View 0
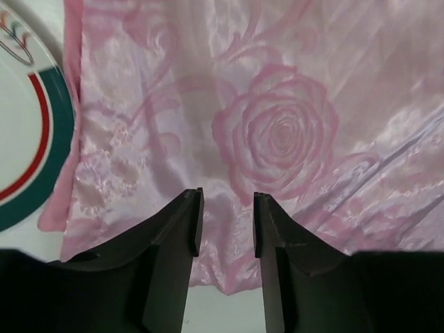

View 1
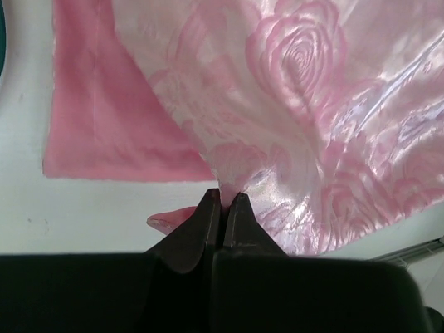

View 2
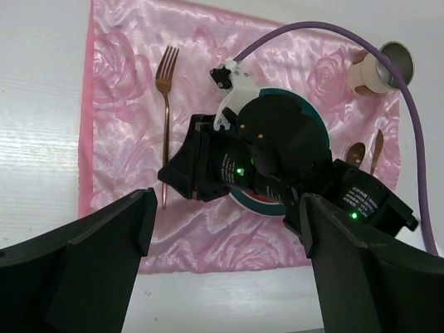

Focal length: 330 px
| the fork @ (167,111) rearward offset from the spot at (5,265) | 396 millimetres |
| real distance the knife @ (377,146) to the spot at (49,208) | 524 millimetres |
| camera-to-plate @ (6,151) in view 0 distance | 259 millimetres |
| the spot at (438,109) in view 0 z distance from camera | 341 millimetres |
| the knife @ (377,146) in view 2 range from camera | 566 millimetres |
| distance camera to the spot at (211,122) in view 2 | 357 millimetres |
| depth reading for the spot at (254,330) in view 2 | 520 millimetres |
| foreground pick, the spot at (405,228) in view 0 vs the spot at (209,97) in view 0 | The spot at (209,97) in view 0 |
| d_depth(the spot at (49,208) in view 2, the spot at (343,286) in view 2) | 327 millimetres |
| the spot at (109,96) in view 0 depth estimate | 262 millimetres |
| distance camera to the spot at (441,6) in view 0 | 303 millimetres |
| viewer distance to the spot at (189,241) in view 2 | 467 millimetres |
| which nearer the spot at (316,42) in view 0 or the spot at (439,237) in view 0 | The spot at (316,42) in view 0 |
